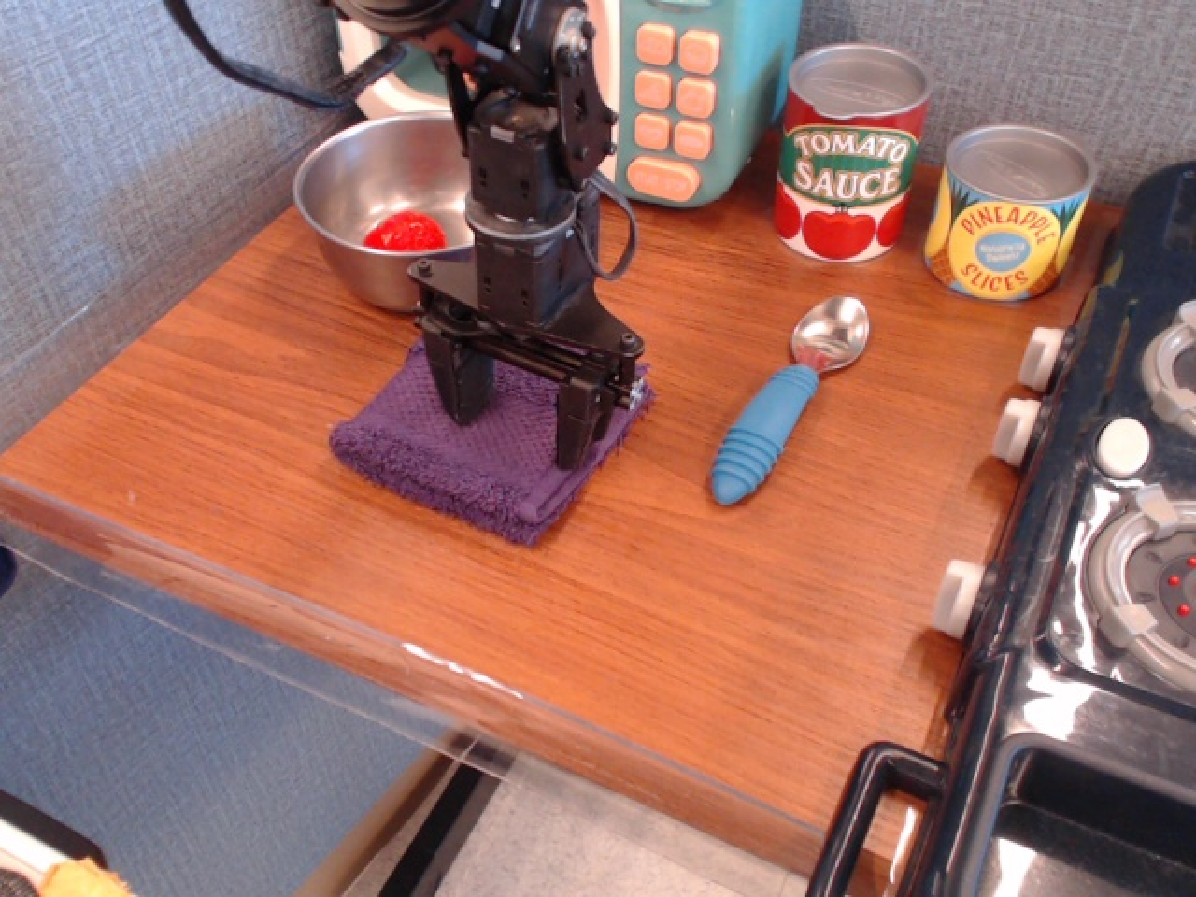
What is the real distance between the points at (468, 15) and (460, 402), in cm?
19.8
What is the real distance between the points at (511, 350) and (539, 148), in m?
0.096
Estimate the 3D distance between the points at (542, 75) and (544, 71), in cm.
0.1
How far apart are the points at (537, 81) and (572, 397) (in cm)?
12.5
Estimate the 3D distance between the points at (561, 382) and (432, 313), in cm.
6.3
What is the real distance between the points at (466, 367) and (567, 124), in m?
0.134
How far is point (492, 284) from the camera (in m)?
0.420
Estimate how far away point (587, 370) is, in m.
0.429
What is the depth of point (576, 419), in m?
0.436
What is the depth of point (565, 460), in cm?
45.7
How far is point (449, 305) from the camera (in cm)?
45.0
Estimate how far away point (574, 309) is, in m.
0.433
